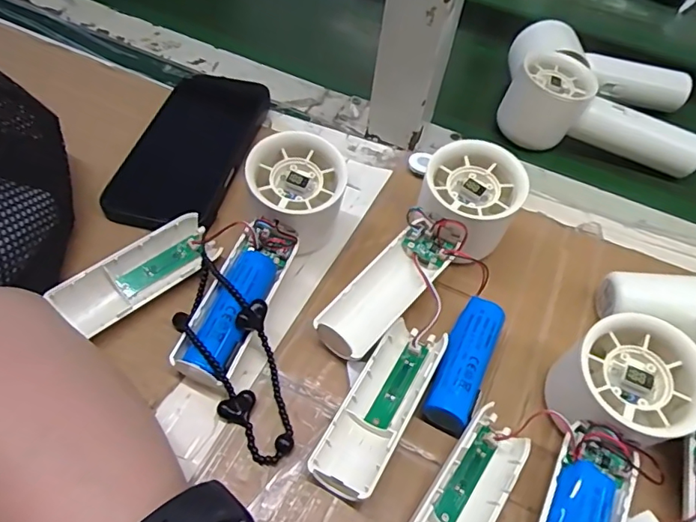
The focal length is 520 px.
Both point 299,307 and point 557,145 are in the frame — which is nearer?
point 299,307

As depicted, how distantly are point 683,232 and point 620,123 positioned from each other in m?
0.094

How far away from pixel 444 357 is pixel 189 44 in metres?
0.358

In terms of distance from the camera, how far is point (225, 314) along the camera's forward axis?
0.870 feet

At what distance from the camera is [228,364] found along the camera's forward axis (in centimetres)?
25.9

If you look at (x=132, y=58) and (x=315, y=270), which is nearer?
(x=315, y=270)

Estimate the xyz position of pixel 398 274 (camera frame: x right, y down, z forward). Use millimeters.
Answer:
(29, 8, 303)

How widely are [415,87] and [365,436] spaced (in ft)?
0.770

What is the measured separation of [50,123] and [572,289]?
1.113 feet

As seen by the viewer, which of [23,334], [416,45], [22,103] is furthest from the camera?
[416,45]

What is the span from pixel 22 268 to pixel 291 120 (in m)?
0.224

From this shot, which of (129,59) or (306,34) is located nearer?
(129,59)

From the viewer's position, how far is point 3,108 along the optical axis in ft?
0.939

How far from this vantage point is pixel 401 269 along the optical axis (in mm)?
306

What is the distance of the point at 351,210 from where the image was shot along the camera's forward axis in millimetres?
357

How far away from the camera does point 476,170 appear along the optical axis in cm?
31.5

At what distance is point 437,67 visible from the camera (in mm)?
362

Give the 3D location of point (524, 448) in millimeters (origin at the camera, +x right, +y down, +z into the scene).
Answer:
(88, 93, 259)

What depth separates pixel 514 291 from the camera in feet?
1.050

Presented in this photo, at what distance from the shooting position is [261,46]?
1.063 meters

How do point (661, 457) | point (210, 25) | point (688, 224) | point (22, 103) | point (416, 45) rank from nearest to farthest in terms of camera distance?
point (661, 457)
point (22, 103)
point (416, 45)
point (688, 224)
point (210, 25)

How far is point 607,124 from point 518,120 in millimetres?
64

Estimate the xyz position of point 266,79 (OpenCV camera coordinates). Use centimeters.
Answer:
(-7.0, -15.4, 44.5)
